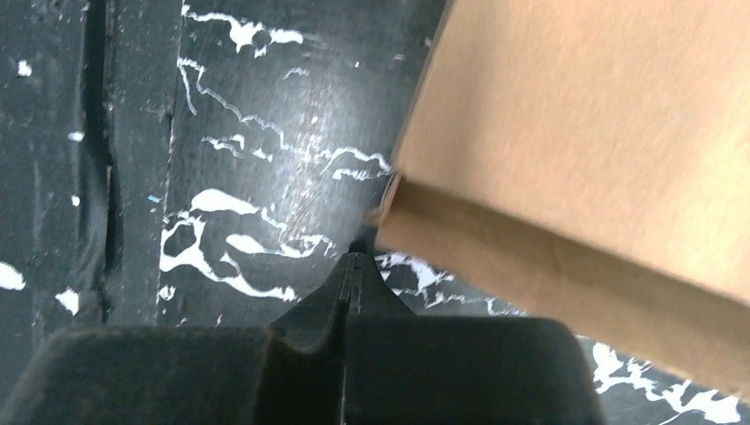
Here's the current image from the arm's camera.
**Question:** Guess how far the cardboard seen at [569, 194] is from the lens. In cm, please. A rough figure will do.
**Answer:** roughly 8 cm

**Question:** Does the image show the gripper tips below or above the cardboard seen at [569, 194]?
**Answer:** below

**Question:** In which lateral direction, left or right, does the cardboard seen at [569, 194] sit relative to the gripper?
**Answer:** right

